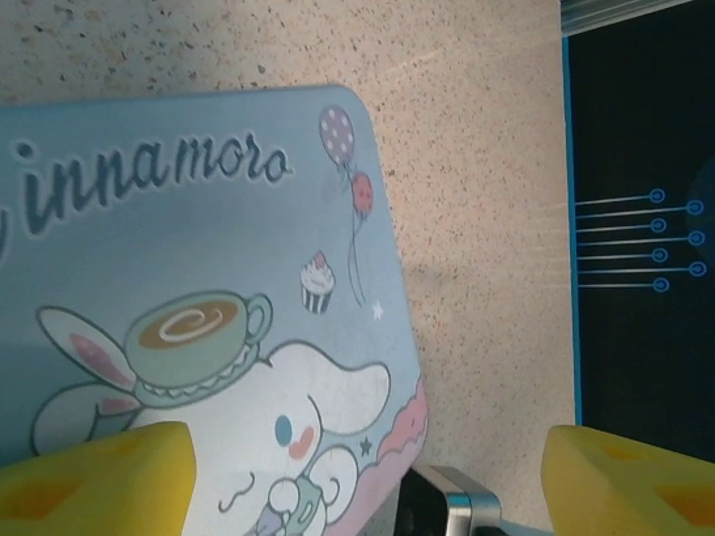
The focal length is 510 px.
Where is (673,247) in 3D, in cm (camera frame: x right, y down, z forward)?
(38.7, -2.5, 61.6)

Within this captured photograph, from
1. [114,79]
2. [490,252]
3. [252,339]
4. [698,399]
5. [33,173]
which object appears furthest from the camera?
[698,399]

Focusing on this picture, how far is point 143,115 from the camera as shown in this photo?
0.340 feet

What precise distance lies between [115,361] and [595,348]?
0.68 metres

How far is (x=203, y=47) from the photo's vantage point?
20.2 cm

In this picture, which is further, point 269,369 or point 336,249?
point 336,249

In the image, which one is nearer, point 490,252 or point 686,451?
point 490,252

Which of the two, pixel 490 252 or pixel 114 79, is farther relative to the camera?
pixel 490 252

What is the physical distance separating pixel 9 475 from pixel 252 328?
0.190 feet

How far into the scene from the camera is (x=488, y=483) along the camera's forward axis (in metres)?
0.41

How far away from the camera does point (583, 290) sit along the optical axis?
0.68 m

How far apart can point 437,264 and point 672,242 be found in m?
0.43

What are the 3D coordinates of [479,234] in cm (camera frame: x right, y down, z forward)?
(9.8, -2.7, 40.9)

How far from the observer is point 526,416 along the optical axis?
1.571 feet

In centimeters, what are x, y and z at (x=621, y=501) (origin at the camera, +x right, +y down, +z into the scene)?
(3.5, 3.1, 6.6)

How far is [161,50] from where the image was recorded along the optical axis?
187 mm

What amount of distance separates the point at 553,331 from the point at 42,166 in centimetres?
55.2

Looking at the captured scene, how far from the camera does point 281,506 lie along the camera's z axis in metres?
0.13

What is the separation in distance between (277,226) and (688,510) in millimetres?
100

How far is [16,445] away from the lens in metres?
0.08

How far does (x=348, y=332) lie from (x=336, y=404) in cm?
2.1

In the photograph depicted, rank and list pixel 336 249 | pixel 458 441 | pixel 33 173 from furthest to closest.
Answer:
pixel 458 441, pixel 336 249, pixel 33 173

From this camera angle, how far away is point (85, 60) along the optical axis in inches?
6.50
